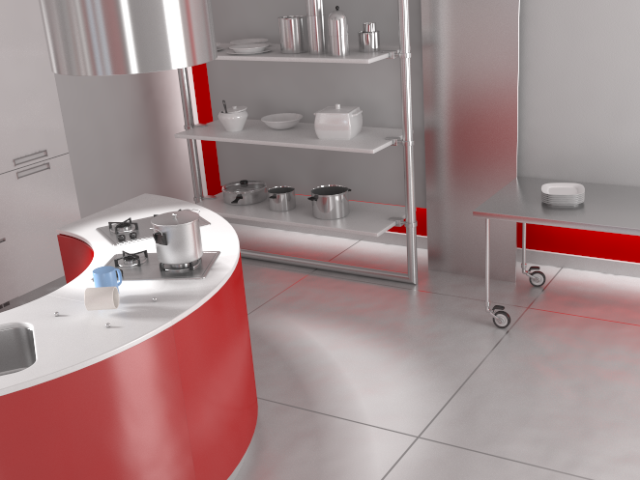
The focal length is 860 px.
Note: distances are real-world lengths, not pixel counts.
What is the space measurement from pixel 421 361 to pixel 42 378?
224 centimetres

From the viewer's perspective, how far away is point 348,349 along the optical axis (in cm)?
461

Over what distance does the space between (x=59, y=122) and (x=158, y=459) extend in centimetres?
314

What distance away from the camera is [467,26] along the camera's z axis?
4944 mm

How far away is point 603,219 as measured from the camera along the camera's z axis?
13.9ft

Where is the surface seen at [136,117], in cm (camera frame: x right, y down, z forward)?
(-128, -86, 614)

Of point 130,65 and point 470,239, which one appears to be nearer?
point 130,65

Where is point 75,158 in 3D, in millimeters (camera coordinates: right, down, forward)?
(-1584, -525, 5706)

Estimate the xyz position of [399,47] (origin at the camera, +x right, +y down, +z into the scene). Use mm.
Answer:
(457, -1095, 4918)

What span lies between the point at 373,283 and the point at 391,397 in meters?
1.45

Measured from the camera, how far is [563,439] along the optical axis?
11.9 ft

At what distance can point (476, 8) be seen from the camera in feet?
16.0

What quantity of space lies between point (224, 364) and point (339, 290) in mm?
2119

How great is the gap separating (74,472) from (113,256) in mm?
1084

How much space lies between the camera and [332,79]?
18.4 ft

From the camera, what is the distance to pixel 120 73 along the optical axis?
3196mm

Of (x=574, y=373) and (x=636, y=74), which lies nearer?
(x=574, y=373)

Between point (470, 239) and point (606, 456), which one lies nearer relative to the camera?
point (606, 456)

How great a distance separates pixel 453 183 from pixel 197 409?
2677 mm

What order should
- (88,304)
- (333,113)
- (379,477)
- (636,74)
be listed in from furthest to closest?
1. (333,113)
2. (636,74)
3. (379,477)
4. (88,304)

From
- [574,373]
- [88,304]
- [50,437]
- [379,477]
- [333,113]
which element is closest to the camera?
[50,437]

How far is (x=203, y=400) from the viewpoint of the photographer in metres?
3.20

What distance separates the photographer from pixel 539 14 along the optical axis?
4774 millimetres
